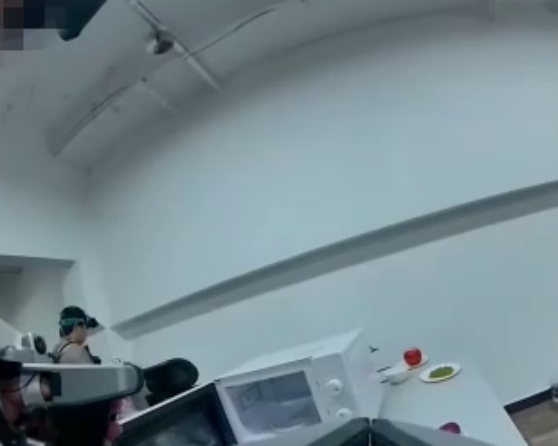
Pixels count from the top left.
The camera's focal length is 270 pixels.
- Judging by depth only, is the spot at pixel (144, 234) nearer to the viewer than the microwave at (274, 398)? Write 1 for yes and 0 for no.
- 0
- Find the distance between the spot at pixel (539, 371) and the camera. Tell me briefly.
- About 1032 millimetres from the camera.
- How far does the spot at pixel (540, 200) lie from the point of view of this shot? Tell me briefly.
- It's about 1272 millimetres away.
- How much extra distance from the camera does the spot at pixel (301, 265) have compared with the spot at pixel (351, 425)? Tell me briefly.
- The spot at pixel (301, 265) sits 1781 millimetres further back.
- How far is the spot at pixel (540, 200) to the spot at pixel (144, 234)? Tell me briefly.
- About 3031 millimetres, straight-line.
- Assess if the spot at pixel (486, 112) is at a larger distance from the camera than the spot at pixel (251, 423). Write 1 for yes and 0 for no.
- 1
